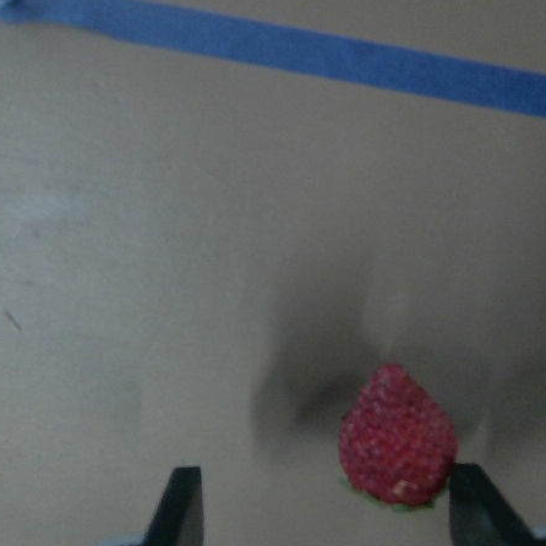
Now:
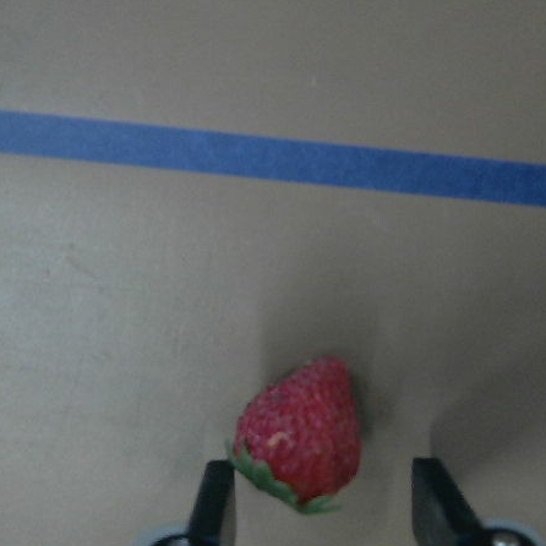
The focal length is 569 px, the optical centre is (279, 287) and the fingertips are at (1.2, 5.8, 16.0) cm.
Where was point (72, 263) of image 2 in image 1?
[194, 162]
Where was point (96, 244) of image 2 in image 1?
[220, 144]
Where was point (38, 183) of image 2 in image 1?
[173, 77]
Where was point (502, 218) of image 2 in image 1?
out of view
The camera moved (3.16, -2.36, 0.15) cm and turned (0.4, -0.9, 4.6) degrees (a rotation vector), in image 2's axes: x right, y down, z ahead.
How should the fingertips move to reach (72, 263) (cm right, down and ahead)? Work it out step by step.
Match in image 1: (194, 162)
Lens distortion: small
With the camera's turn undone = (194, 162) rotated by (-0.4, 0.9, -4.6) degrees = (194, 173)
Disparity in x = 194 − 72 = 122 px
Pixels from centre = 194 − 279 = -85 px
Depth = (focal length × move right − pixels from centre × move ahead) / disparity = (569 × 3.16 − (-85) × 0.15) / 122 = (1798.04 − (-12.75)) / 122 = 1810.79 / 122 = 14.8 cm
Right of the camera = (x − centre x) × depth / focal length = (72 − 279) × 14.8 / 569 = -5.4 cm
Down from the camera = (y − centre y) × depth / focal length = (263 − 287) × 14.8 / 569 = -0.6 cm
Offset = (right, down, depth) − fingertips = (-5.4, -0.6, 14.8) − (1.2, 5.8, 16.0) = (-6.6, -6.4, -1.2) cm
Would the fingertips close on that exact spot? no
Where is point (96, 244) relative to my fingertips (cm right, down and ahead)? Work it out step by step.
Match in image 1: (220, 144)
Lens distortion: small
With the camera's turn undone = (220, 144) rotated by (-0.4, 0.9, -4.6) degrees = (218, 153)
Disparity in x = 218 − 96 = 122 px
Pixels from centre = 218 − 279 = -61 px
Depth = (focal length × move right − pixels from centre × move ahead) / disparity = (569 × 3.16 − (-61) × 0.15) / 122 = (1798.04 − (-9.15)) / 122 = 1807.19 / 122 = 14.8 cm
Right of the camera = (x − centre x) × depth / focal length = (96 − 279) × 14.8 / 569 = -4.8 cm
Down from the camera = (y − centre y) × depth / focal length = (244 − 287) × 14.8 / 569 = -1.1 cm
Offset = (right, down, depth) − fingertips = (-4.8, -1.1, 14.8) − (1.2, 5.8, 16.0) = (-6.0, -6.9, -1.2) cm
Would the fingertips close on that exact spot? no
